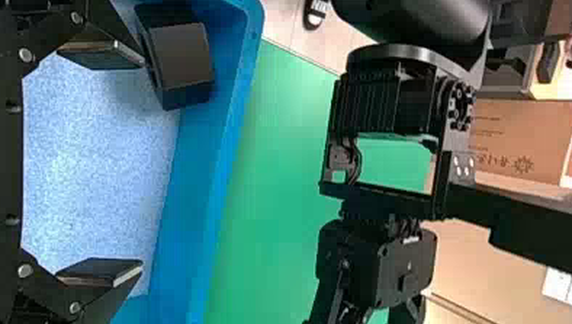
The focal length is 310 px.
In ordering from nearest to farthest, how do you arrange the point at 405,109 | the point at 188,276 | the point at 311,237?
the point at 405,109, the point at 188,276, the point at 311,237

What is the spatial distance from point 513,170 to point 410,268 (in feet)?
7.192

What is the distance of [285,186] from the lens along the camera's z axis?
52.8cm

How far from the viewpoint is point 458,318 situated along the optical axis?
2037mm

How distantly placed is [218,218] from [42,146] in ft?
0.572

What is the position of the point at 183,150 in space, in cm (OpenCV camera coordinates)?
(-11.8, -1.3, 36.1)

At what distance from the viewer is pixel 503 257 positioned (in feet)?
6.440

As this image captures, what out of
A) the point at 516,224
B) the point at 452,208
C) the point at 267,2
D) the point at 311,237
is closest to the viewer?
the point at 516,224

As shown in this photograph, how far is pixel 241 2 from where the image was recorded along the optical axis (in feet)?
0.977

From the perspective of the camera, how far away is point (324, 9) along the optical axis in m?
1.520

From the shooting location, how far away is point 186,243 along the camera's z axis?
337 mm

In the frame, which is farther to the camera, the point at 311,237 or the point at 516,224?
the point at 311,237

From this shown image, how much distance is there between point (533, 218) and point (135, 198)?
35.7 cm

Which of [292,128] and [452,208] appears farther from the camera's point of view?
[292,128]

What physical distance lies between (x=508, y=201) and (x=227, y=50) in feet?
0.905

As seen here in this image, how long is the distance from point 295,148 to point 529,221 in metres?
0.391

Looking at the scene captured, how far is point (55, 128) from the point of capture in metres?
0.289

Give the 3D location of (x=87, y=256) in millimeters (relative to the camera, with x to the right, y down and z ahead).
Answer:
(-215, 102, 336)

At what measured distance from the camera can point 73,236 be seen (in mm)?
321

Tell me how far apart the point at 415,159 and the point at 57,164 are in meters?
0.790

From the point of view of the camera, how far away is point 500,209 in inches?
6.48

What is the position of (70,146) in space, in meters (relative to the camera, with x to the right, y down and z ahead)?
(-0.208, -0.015, 0.300)

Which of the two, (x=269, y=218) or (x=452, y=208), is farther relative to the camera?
(x=269, y=218)
